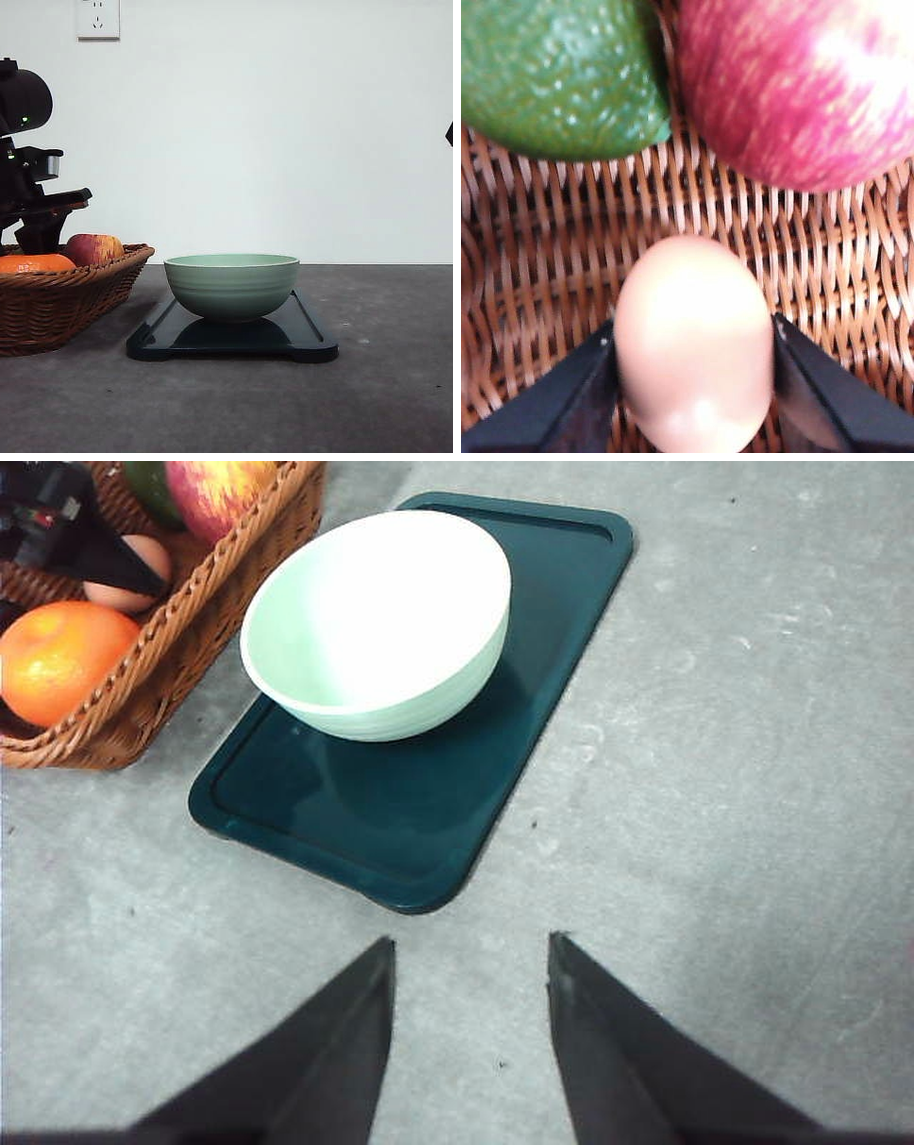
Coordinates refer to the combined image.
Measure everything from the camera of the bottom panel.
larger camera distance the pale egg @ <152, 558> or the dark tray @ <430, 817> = pale egg
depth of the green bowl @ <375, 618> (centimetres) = 36.3
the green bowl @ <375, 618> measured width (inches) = 5.2
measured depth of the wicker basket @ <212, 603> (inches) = 15.0
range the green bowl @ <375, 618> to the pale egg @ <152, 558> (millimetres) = 159
